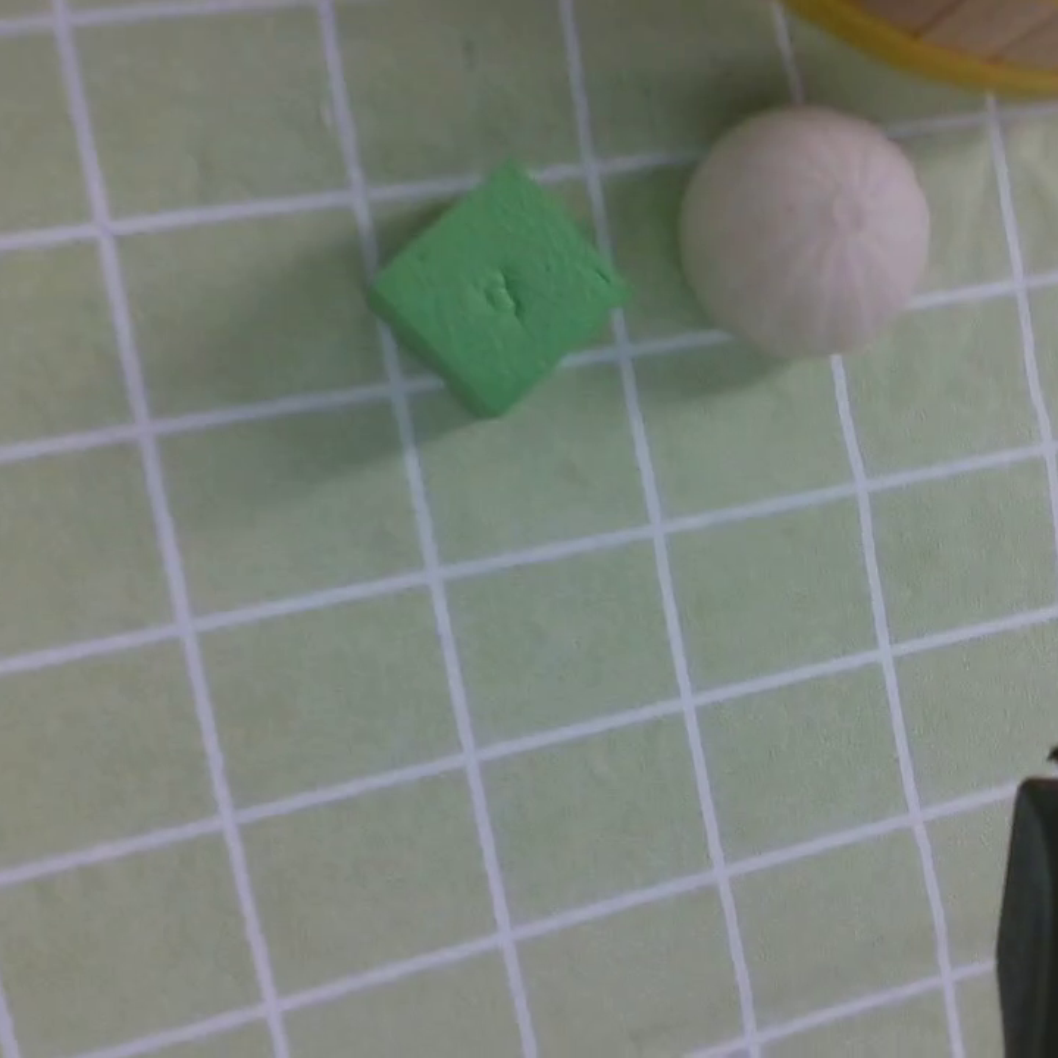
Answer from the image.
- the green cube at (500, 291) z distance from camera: 245 millimetres
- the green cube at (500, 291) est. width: 38 millimetres
